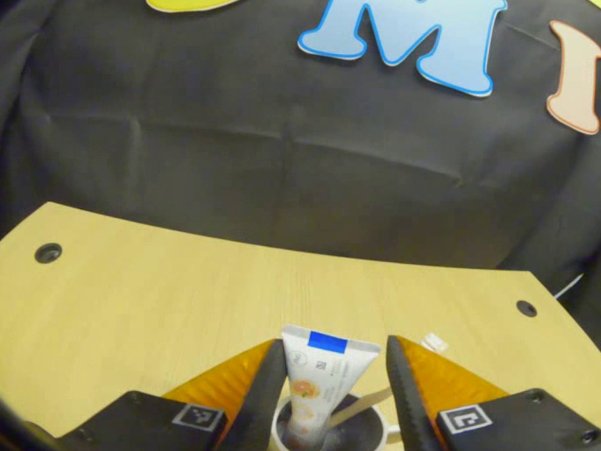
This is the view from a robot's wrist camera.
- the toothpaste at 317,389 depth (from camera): 13 cm
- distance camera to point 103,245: 42 cm
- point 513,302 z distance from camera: 45 cm
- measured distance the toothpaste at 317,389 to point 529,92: 72 cm
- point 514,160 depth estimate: 48 cm
